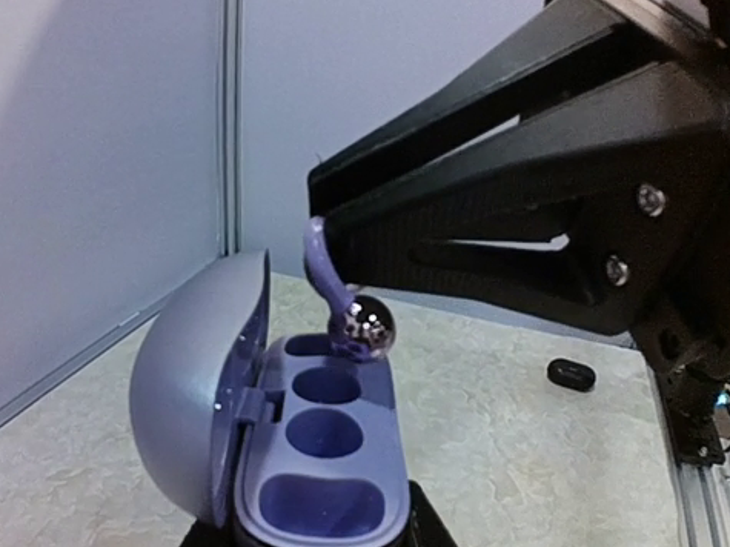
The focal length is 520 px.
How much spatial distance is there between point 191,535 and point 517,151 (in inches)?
3.27

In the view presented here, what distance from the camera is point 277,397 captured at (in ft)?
0.304

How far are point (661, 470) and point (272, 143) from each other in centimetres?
75.5

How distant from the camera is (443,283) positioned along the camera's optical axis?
0.338 feet

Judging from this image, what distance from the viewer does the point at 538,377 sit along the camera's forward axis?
26.01 inches

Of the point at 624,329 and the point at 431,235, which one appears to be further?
the point at 624,329

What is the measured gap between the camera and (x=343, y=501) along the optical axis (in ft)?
0.250

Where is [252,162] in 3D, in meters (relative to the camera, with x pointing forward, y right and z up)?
(0.887, -0.196, 0.195)

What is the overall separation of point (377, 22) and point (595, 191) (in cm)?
73.4

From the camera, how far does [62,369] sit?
58.0 centimetres

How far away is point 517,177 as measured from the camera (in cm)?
8.6

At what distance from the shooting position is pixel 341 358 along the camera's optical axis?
10.4cm

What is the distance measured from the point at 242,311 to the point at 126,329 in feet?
2.237

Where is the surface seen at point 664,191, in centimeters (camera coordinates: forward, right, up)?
(8.4, 5.5, 1.4)

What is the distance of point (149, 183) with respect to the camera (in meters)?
0.709

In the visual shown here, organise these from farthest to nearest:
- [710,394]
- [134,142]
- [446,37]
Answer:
[446,37] → [134,142] → [710,394]

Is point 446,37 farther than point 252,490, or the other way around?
point 446,37

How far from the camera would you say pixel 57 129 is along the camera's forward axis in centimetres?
51.7

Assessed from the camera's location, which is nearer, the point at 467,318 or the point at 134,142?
the point at 134,142

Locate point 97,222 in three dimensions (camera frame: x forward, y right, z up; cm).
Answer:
(62.0, -34.9, 6.4)

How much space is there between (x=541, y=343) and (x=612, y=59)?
2.251 ft

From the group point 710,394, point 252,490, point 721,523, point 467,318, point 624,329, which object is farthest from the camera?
point 467,318
